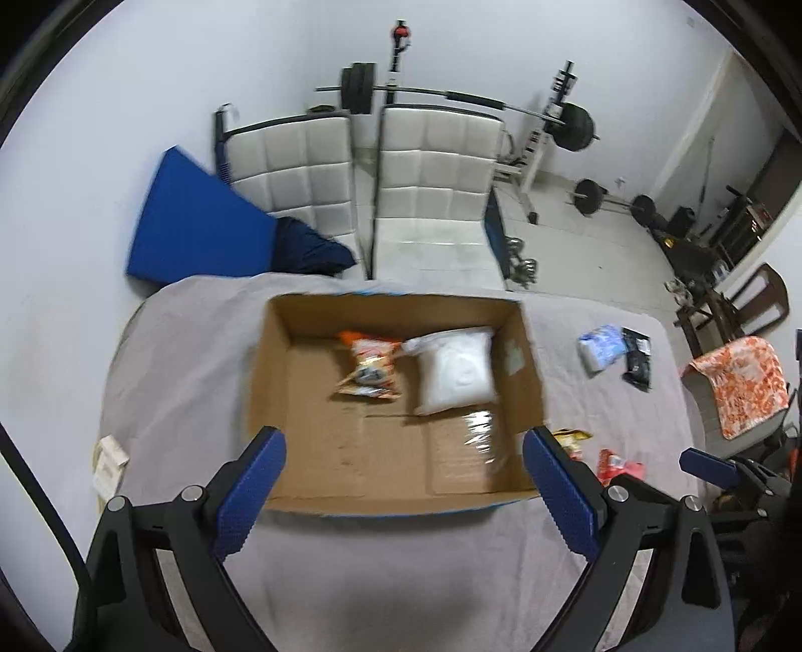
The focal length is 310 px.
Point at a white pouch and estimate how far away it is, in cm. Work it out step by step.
Pixel: (455, 358)
Edges: (446, 331), (460, 407)
Span in the image = √((460 − 446)² + (407 − 331)²) = 77 px
Real span ≈ 10.1 cm
Distance = focal length × real span ÷ span in the image = 310 × 10.1 ÷ 77 = 40.7 cm
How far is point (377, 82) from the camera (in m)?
1.267
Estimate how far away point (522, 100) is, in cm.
144.4
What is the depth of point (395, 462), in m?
0.379
